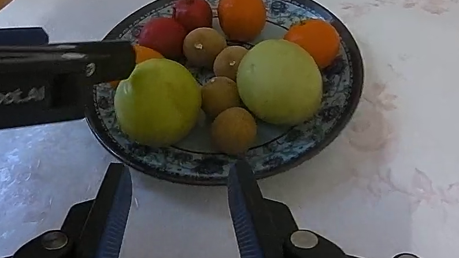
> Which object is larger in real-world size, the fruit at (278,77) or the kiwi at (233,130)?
The fruit.
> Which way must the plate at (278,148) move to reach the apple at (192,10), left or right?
Left.
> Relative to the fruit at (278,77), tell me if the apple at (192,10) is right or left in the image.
Left.
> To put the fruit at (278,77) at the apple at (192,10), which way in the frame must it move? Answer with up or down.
Up.
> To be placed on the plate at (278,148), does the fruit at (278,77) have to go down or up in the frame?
Down.
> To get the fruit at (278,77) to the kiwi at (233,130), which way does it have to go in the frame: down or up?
Down.
